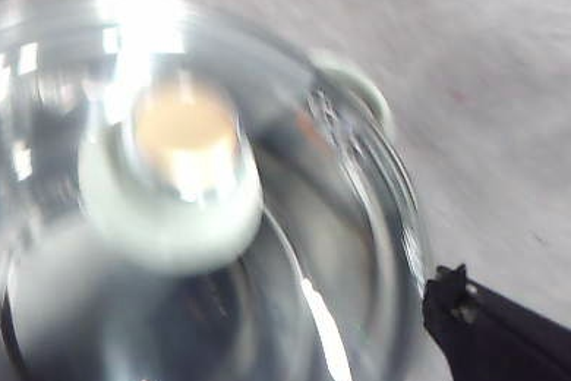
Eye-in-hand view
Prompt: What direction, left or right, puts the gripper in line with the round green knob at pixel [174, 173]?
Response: Left

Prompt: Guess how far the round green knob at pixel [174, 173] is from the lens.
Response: 224 mm

